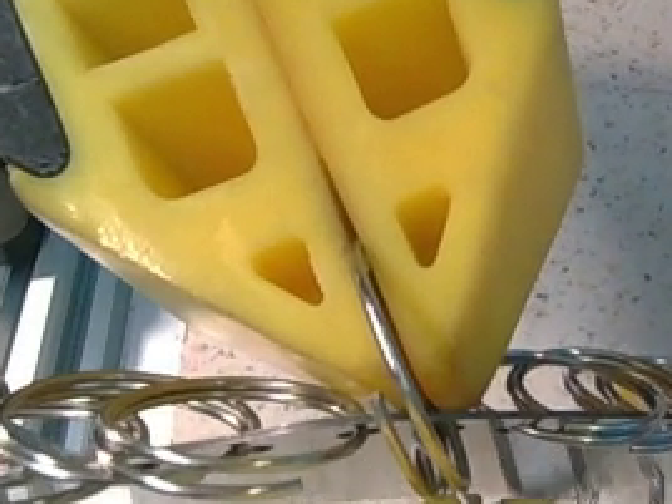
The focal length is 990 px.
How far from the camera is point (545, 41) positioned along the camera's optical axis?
8.4 centimetres

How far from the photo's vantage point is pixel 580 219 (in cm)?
32.8

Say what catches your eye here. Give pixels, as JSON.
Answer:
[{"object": "thin keyring", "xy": [384, 324]}]

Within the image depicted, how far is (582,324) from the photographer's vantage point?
0.997ft

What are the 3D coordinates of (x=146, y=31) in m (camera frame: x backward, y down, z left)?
(-0.095, -0.021, 0.017)

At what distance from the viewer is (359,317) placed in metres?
0.084

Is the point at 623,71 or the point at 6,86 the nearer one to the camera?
the point at 6,86

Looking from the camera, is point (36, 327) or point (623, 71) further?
point (623, 71)

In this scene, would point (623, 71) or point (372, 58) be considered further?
point (623, 71)

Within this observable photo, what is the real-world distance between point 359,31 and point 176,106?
18 millimetres

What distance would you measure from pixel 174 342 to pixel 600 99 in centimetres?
17.7

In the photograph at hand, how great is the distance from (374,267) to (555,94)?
0.023m

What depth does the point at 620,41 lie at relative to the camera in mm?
378

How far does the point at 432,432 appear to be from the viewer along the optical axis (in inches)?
3.48

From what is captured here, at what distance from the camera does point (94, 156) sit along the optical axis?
0.088m

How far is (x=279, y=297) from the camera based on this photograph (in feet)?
0.280

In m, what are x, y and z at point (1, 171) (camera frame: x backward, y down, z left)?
(-0.373, -0.030, 0.119)
